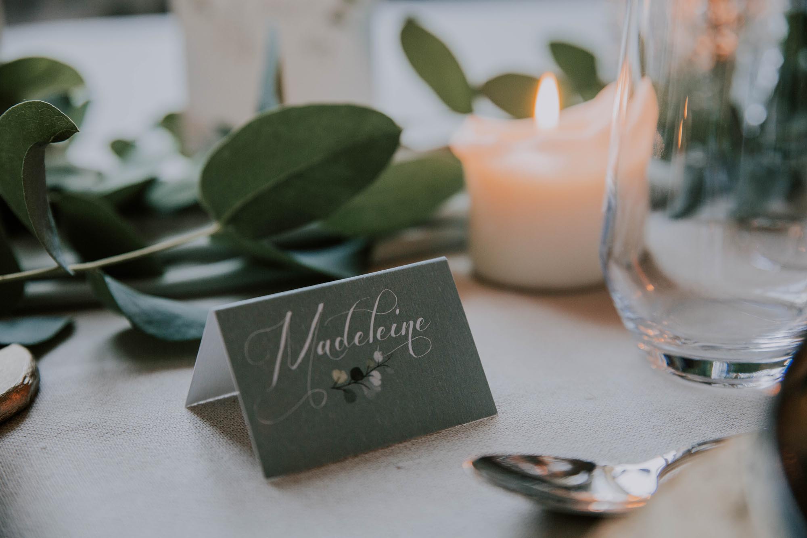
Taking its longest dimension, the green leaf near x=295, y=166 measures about 0.082 meters.
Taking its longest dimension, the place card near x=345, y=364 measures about 0.092 meters.
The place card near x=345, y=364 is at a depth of 0.318 meters.
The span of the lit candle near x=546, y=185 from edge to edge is 0.077 meters.
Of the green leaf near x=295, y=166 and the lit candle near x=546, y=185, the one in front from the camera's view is the green leaf.
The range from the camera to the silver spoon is 0.288 meters.
